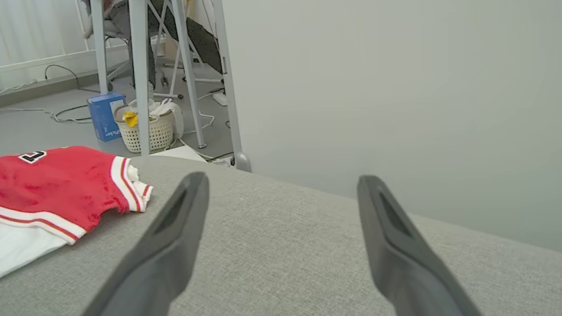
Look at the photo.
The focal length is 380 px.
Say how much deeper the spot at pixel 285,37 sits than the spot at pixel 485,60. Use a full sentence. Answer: The range offset of the spot at pixel 285,37 beyond the spot at pixel 485,60 is 16.5 centimeters.
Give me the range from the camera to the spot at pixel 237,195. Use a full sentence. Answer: From the lens, the spot at pixel 237,195 is about 39.3 centimeters away.
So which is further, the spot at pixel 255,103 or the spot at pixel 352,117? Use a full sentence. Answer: When the spot at pixel 255,103 and the spot at pixel 352,117 are compared by camera distance, the farther is the spot at pixel 255,103.
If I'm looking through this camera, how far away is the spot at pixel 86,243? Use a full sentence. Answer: The depth at the spot at pixel 86,243 is 32.7 centimeters.
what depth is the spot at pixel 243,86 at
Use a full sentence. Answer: The spot at pixel 243,86 has a depth from the camera of 70.0 centimeters.
